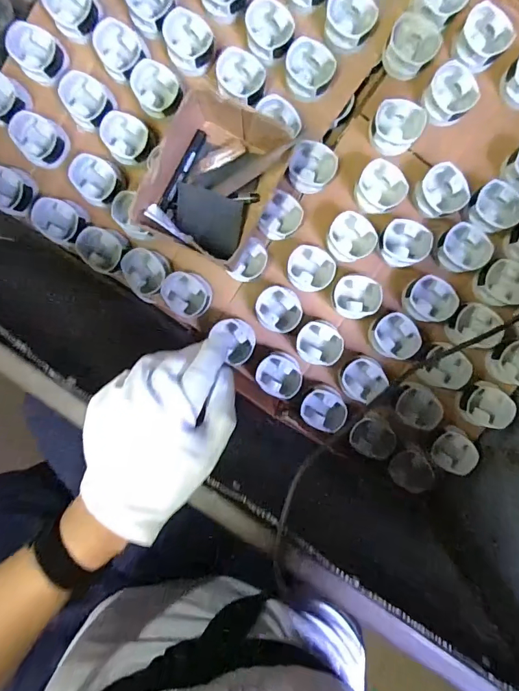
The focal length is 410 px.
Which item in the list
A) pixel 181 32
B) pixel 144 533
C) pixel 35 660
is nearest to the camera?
pixel 144 533

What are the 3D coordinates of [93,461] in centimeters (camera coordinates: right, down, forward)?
(-12.4, 8.7, 30.5)

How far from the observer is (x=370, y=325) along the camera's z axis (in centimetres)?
69.2

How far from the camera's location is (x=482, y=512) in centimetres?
59.7

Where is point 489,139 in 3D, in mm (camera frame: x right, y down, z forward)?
(380, -340, 673)

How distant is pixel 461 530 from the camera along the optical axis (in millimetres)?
590

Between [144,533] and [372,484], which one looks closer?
[144,533]

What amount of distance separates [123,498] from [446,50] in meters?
0.793

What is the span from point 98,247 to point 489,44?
68.9cm

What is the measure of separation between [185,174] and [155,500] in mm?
503

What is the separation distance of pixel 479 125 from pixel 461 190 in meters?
0.137

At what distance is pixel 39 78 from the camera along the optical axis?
0.662 metres

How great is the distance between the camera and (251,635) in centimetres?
35.9

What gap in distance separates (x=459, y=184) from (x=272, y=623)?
25.31 inches

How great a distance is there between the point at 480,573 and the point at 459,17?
0.813 m

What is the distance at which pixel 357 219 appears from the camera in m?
0.650

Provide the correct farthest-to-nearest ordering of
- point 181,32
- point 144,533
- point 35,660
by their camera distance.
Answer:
point 181,32
point 35,660
point 144,533

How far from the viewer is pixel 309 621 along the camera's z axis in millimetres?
395

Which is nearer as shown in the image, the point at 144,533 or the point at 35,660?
the point at 144,533

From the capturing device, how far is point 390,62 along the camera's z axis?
2.109 ft

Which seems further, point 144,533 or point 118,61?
point 118,61

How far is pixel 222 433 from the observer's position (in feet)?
1.020

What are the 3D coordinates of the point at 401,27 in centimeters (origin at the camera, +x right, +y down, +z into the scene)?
(21.6, -48.6, 62.2)
